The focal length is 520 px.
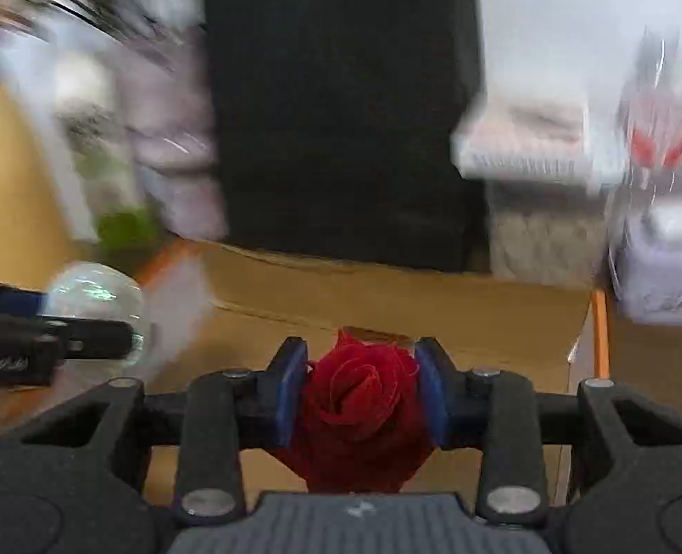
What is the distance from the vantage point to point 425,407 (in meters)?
0.112

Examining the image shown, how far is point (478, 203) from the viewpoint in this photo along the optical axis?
42.3cm

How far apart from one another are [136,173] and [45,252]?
0.209 metres

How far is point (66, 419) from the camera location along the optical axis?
0.079m

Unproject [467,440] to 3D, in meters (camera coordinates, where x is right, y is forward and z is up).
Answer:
(0.024, 0.095, -0.032)

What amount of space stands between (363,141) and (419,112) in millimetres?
58

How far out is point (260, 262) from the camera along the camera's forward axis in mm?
425

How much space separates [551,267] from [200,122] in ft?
1.186

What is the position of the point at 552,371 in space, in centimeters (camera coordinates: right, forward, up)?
(14.9, 34.6, -7.0)

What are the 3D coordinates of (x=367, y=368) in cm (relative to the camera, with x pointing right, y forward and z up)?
(0.6, 12.0, -2.1)

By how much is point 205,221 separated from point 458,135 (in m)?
0.310

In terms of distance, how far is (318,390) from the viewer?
12.0cm

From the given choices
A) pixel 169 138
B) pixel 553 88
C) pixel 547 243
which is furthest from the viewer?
pixel 169 138

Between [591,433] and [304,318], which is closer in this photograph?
[591,433]

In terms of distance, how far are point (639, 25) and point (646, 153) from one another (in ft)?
0.384

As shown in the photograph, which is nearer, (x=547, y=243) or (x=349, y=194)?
(x=547, y=243)

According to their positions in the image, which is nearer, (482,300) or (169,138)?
(482,300)

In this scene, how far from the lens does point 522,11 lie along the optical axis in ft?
1.330

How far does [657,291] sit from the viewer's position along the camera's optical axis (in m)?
0.364

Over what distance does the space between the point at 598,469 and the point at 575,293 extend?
285 mm

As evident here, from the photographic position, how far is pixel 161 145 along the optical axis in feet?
1.665

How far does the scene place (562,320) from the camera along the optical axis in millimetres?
340

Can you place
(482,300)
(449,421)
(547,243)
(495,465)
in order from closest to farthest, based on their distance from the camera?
(495,465) → (449,421) → (482,300) → (547,243)
